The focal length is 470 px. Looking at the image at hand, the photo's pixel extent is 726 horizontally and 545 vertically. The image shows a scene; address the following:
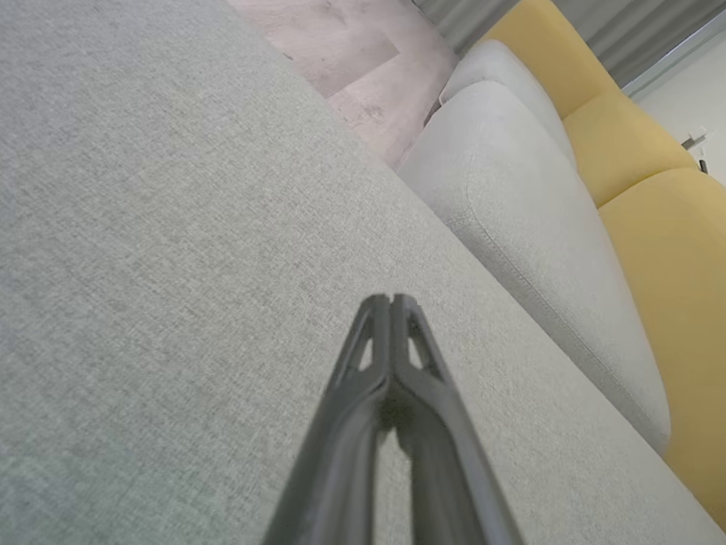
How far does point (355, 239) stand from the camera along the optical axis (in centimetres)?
26.7

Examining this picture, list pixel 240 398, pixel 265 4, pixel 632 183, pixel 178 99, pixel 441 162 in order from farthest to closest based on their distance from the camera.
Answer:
pixel 632 183 > pixel 265 4 > pixel 441 162 > pixel 178 99 > pixel 240 398

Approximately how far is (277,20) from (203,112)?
4.194 feet

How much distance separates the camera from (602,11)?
9.688 ft

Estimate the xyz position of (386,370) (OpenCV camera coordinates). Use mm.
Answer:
(4, 17, 79)

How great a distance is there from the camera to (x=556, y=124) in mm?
1981

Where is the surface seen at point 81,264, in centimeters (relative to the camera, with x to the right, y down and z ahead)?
(-9.0, -0.3, 15.3)

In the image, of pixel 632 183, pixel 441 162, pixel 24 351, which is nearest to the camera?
pixel 24 351

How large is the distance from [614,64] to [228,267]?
3.692 metres

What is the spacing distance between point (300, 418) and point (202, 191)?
0.349 feet

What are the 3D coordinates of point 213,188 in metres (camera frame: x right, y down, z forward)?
(-0.067, -0.038, 0.212)

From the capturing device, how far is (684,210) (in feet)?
3.968

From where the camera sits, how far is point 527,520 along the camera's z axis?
0.230m

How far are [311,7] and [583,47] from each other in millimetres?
1684

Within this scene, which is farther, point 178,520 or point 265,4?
point 265,4

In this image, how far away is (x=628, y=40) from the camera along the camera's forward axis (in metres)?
3.002

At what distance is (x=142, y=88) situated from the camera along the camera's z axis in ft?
0.727

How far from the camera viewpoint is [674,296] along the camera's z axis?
3.312 ft

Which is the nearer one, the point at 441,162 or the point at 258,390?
the point at 258,390

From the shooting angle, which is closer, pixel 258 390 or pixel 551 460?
pixel 258 390

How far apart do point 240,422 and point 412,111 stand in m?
1.781

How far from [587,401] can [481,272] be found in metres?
0.142

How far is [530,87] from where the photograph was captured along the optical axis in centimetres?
197.1
